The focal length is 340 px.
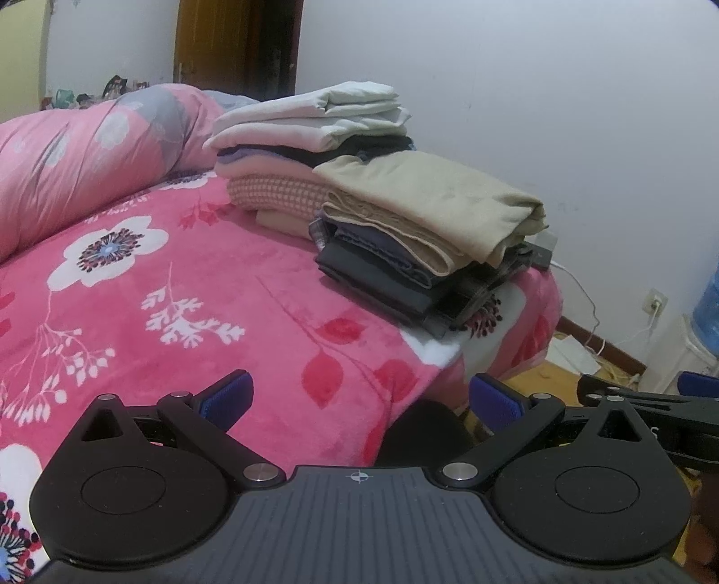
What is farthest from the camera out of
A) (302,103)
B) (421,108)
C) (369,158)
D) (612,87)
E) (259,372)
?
(421,108)

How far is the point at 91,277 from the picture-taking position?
37.5 cm

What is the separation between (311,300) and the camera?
0.387 meters

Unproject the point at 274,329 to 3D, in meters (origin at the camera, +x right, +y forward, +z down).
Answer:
(-0.089, 0.340, 0.033)

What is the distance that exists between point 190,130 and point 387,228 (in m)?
0.709

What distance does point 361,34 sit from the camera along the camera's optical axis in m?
1.256

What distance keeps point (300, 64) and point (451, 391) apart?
196.5 centimetres

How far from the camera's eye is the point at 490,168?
1157 millimetres

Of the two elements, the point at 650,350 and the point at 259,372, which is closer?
the point at 259,372

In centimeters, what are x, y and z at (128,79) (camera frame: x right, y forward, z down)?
(-154.0, 147.4, -144.2)

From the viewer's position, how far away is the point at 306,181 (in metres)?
0.452

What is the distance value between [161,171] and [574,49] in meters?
1.314

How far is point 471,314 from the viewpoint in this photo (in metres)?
0.380

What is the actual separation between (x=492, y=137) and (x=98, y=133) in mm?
1249

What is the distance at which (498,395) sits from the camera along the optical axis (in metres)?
0.111

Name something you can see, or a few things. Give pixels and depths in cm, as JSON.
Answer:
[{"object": "pink floral blanket", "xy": [180, 291], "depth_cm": 37.2}, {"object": "rolled pink duvet", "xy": [90, 152], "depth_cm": 51.5}, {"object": "beige garment", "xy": [432, 201], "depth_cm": 32.9}]

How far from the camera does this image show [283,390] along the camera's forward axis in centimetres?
27.9

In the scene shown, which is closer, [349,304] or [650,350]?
[349,304]
